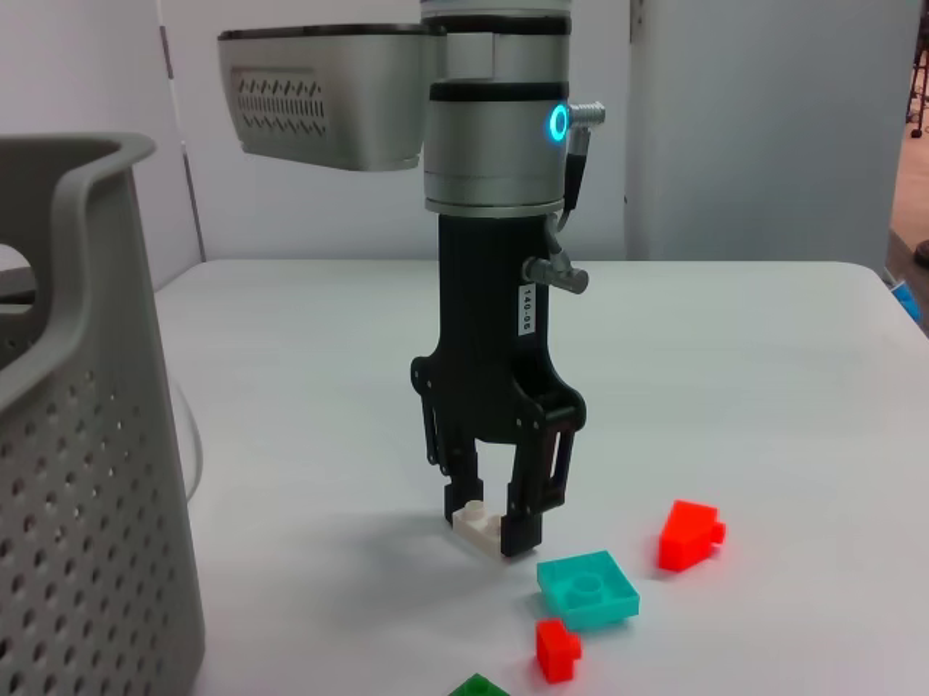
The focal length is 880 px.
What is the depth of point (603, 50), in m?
0.75
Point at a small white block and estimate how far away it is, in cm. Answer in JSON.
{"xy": [472, 522], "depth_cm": 39.4}
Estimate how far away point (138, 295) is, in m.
0.27
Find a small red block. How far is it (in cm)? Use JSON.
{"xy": [691, 529], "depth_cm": 37.5}
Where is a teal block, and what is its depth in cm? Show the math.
Position in the image: (588, 593)
Endpoints: (544, 600), (630, 584)
Apparent size = √((630 - 544)² + (600 - 584)²) = 87 px
Actual size ≈ 3.4 cm
Depth = focal length × actual size / apparent size = 880 × 3.4 / 87 = 34.4 cm
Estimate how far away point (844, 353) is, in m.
0.57
